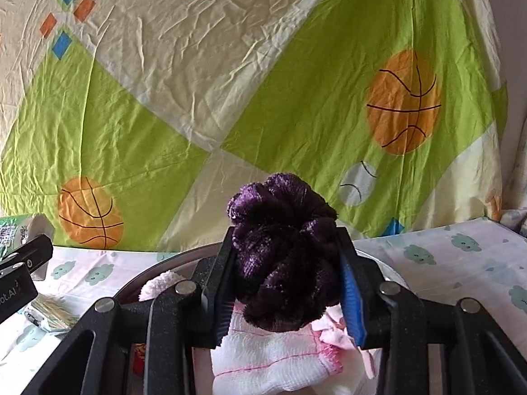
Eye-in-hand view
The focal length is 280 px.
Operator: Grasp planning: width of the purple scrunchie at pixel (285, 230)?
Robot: Approximately 3.7 centimetres.
